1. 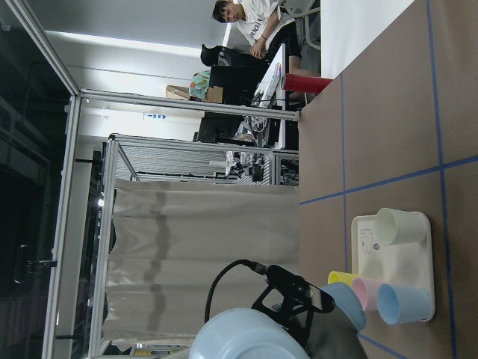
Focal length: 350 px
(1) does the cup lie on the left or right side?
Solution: Right.
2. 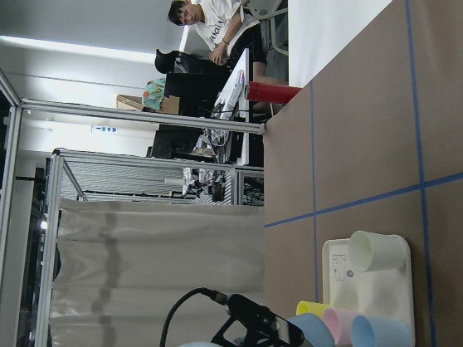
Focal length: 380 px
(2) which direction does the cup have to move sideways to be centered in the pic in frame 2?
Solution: Left.
